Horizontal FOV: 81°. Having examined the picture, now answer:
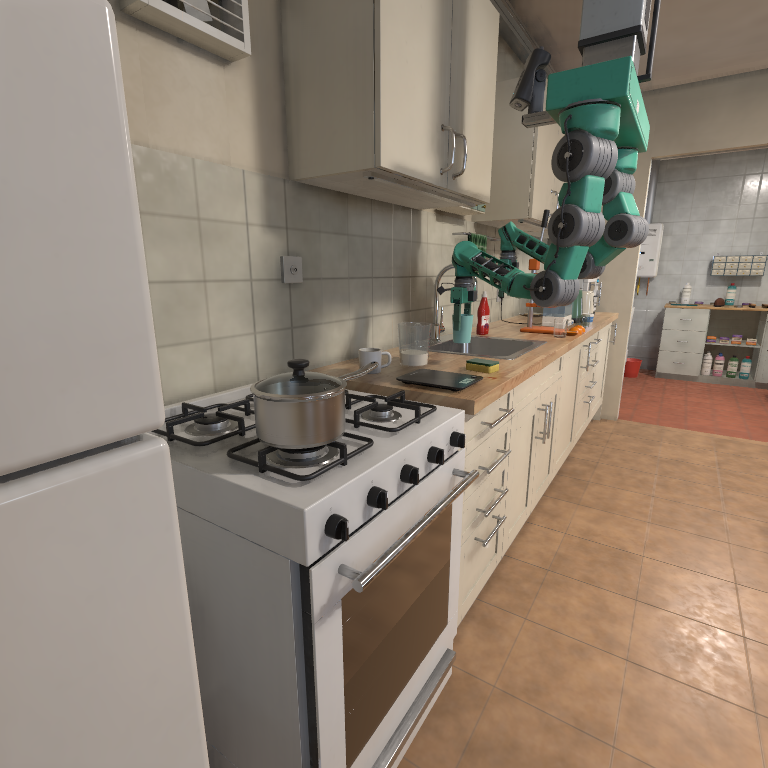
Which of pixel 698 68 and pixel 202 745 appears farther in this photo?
pixel 698 68

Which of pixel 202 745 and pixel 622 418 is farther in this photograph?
pixel 622 418

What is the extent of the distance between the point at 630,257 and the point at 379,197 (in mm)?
2706

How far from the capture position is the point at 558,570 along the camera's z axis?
1.91m

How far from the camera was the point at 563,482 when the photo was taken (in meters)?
2.70

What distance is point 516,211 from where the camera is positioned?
2.34 m

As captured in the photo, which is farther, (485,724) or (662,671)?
(662,671)

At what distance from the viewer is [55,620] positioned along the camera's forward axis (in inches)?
14.86

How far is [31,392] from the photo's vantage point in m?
0.34

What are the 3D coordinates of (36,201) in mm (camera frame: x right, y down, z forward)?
(-255, -134, 329)

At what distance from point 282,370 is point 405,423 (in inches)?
22.50

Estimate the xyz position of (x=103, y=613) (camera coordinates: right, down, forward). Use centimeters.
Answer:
(-25.7, 21.0, 41.1)

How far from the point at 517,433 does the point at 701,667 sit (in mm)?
925

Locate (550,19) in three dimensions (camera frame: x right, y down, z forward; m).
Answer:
(0.863, -1.889, 2.325)

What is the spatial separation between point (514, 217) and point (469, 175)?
0.83 m

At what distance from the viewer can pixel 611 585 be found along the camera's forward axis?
1.82 metres

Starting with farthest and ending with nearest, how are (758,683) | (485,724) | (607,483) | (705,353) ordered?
(705,353), (607,483), (758,683), (485,724)

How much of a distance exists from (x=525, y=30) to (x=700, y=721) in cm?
298.2

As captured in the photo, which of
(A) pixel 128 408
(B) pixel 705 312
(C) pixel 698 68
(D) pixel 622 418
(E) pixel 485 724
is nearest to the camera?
(A) pixel 128 408

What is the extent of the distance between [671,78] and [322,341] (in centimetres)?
324.9

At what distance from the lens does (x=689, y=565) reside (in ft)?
6.36

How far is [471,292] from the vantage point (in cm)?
151.9

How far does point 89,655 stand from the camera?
405 mm
